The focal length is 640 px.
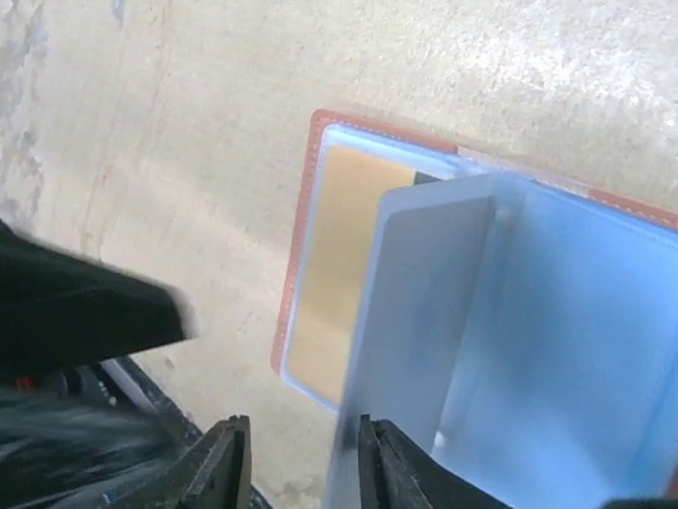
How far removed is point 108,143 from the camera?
35.4 cm

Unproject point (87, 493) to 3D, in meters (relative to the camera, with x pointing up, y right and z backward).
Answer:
(-0.056, -0.059, -0.144)

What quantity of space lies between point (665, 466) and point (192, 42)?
0.815 ft

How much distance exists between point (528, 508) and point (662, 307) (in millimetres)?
68

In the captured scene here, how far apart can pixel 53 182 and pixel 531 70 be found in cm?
33.4

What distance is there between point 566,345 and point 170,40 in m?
0.232

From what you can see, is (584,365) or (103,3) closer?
(584,365)

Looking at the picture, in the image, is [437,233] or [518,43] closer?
[437,233]

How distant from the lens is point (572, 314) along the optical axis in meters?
0.157

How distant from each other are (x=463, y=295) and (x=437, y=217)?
31 mm

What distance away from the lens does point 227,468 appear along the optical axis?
4.59 inches

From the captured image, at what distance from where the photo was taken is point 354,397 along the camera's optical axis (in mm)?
149

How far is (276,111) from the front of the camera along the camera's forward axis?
253 millimetres

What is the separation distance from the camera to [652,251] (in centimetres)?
14.0

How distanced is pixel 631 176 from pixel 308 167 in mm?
117

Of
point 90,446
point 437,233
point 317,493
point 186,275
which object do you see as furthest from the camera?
point 186,275

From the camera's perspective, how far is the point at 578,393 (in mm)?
157

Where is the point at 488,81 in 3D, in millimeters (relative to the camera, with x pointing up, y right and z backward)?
(49, 43, -188)

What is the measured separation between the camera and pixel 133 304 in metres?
0.171

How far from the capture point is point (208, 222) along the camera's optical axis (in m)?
0.291

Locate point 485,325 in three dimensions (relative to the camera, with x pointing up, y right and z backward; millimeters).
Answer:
(-20, 40, -178)

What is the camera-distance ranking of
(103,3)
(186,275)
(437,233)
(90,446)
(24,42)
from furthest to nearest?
(24,42) > (103,3) > (186,275) > (437,233) > (90,446)

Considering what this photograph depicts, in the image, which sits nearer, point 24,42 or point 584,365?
point 584,365
